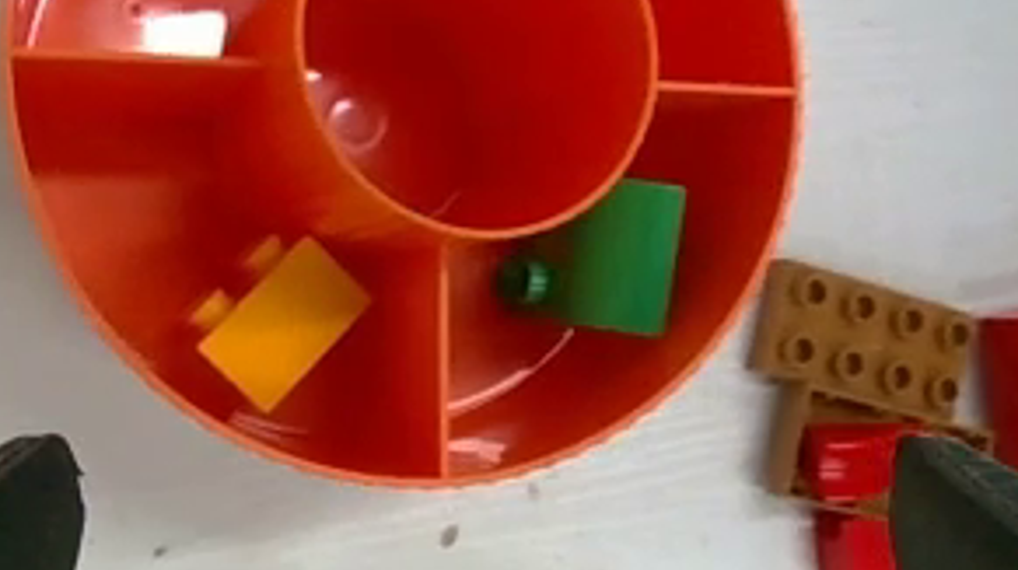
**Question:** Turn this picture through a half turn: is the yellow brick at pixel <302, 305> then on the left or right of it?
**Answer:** right

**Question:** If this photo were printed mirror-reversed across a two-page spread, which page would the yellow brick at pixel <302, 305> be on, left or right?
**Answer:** right

